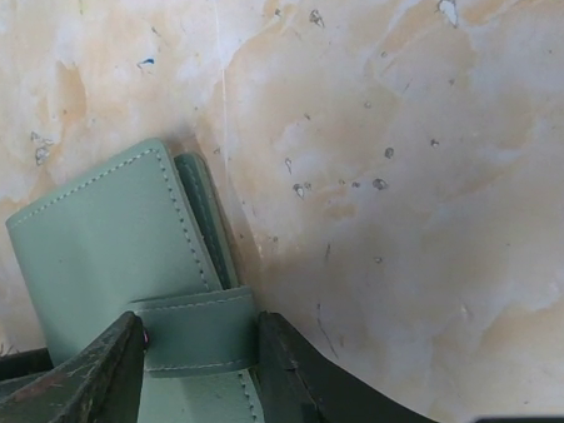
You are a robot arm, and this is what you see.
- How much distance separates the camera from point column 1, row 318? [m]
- 0.21 metres
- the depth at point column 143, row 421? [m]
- 0.15 metres
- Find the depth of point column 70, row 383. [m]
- 0.09 metres
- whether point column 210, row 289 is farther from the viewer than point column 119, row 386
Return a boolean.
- true
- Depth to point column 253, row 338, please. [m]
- 0.15 metres
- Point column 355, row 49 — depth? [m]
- 0.13 metres
